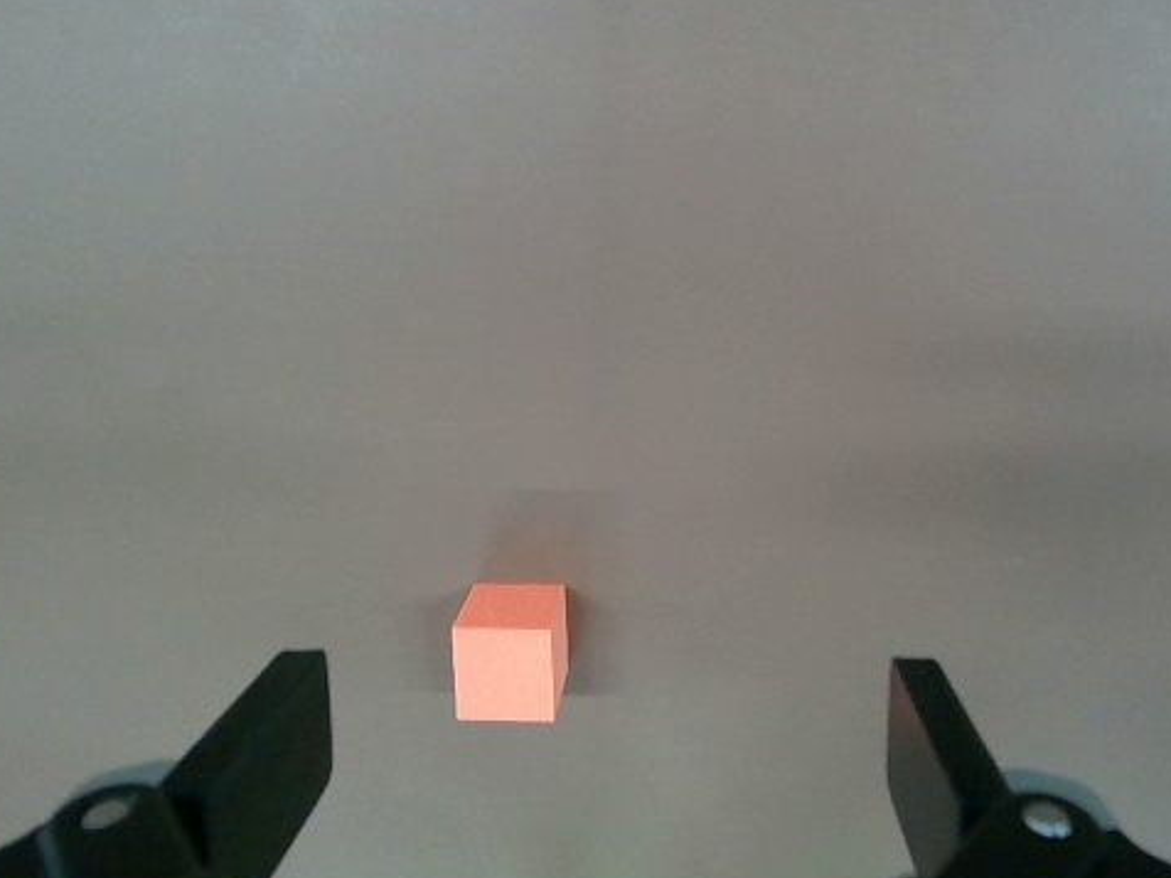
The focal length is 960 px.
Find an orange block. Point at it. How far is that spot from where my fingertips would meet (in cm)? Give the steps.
Where the fingertips would meet: at (617, 675), depth ≈ 16.4 cm
Orange block: at (508, 633), depth ≈ 57.3 cm
Forward = object depth − fingertip depth = 57.3 − 16.4 = 40.9 cm
Right of the fingertips ≈ -9.3 cm
Down from the fingertips ≈ 12.4 cm
Total distance = √(forward² + right² + down²) = √(40.9² + (-9.3)² + 12.4²) = 43.7 cm
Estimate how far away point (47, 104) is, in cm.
56.2
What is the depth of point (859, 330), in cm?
58.4
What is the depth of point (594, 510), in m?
0.613
